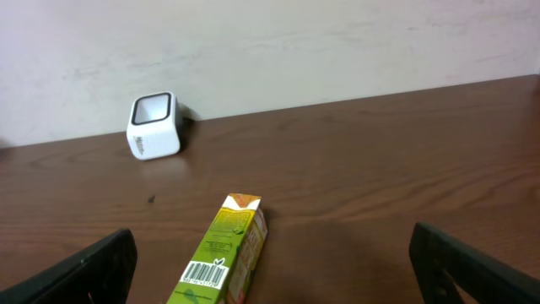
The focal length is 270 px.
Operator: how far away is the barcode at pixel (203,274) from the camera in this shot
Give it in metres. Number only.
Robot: 0.218
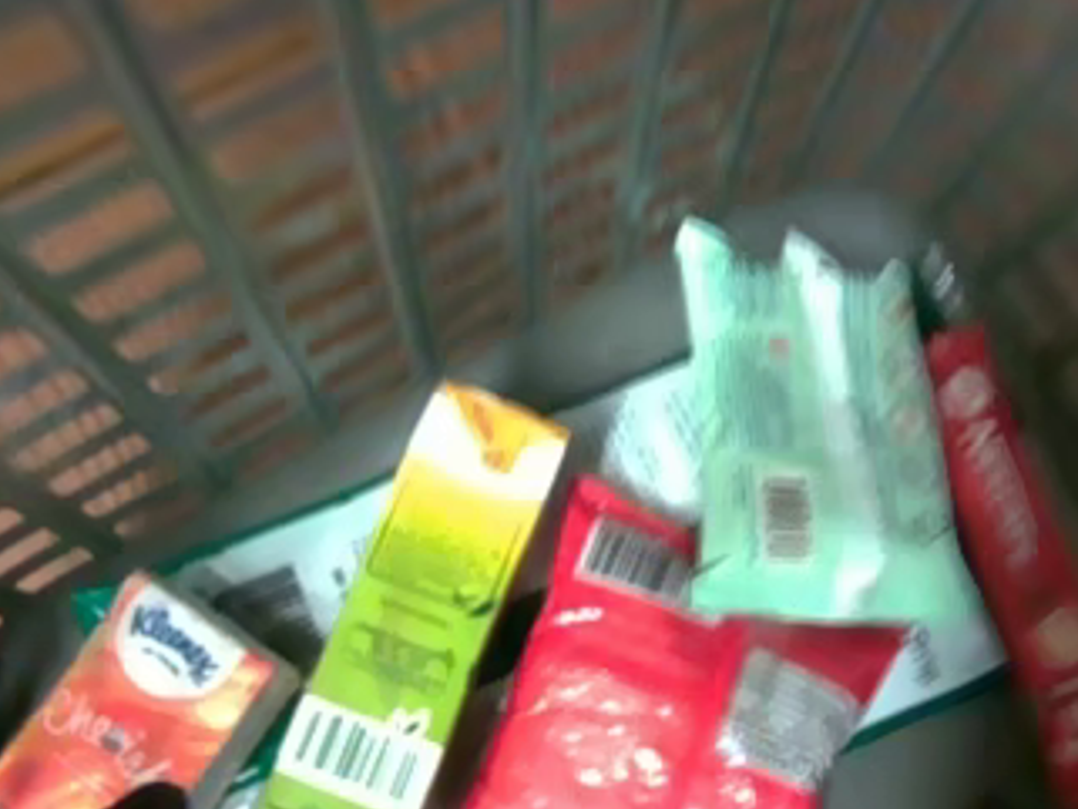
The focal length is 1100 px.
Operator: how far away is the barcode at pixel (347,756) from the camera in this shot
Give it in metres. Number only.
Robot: 0.268
